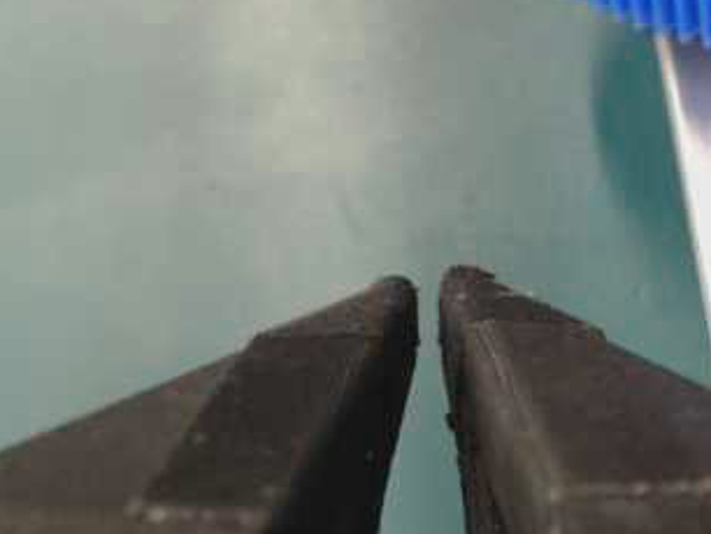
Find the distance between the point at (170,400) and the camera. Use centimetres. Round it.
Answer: ~11 centimetres
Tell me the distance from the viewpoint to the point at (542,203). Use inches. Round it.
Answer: ~12 inches
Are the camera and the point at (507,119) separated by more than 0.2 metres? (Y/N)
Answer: Y
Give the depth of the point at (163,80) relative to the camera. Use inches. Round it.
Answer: ~14 inches
